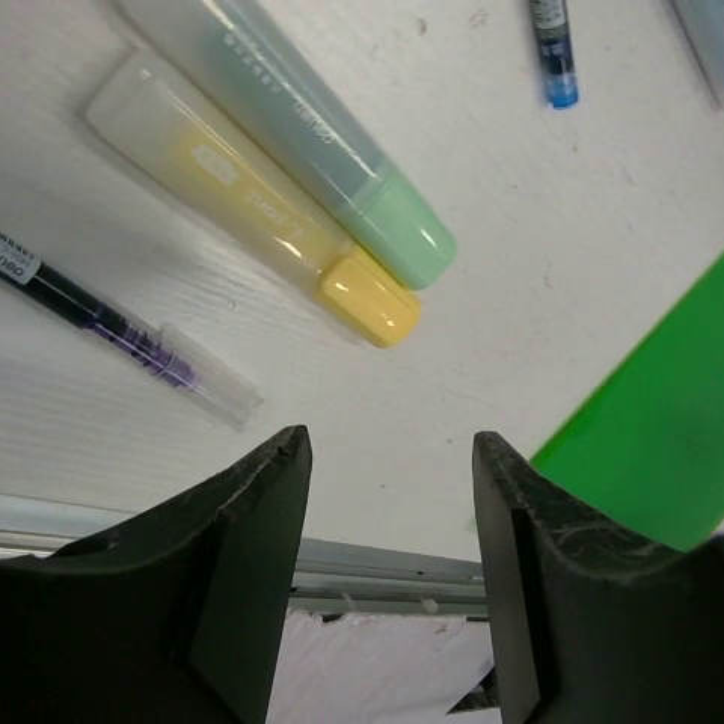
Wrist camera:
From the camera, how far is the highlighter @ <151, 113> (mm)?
About 143mm
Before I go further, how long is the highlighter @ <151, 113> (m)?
About 0.113m
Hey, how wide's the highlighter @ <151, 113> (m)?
About 0.023m
